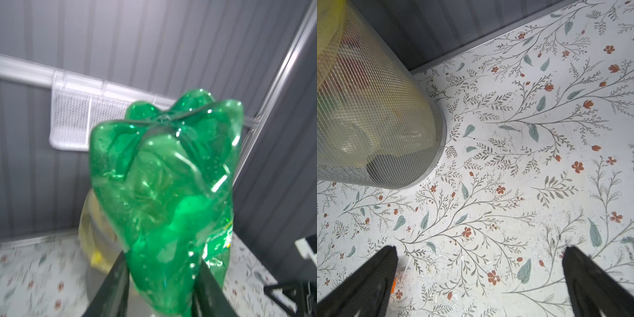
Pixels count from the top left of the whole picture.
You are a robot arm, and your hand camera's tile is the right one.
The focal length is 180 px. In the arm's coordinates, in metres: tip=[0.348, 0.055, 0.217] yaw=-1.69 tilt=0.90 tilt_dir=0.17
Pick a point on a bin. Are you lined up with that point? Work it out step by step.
Bin: pixel (332, 96)
Where the gripper would land, going straight down: (526, 242)
Gap right in the image ≈ -0.157 m
Gap up in the image ≈ 0.128 m
Image right, in the arm's axes = (cos(yaw), sin(yaw)) = (cos(-1.69), sin(-1.69)) = (-0.119, -0.993)
Image up, in the arm's axes = (-sin(yaw), cos(yaw)) = (0.993, -0.119)
Move = gap right × image right + gap up × image up = -0.157 × (-0.119, -0.993) + 0.128 × (0.993, -0.119) = (0.146, 0.141) m
Goal = tip + move = (0.348, 0.055) + (0.146, 0.141) = (0.494, 0.196) m
Length of the move = √(0.146² + 0.141²) = 0.203 m
Lined up (within 0.02 m)? 0.203 ≥ 0.02, so no
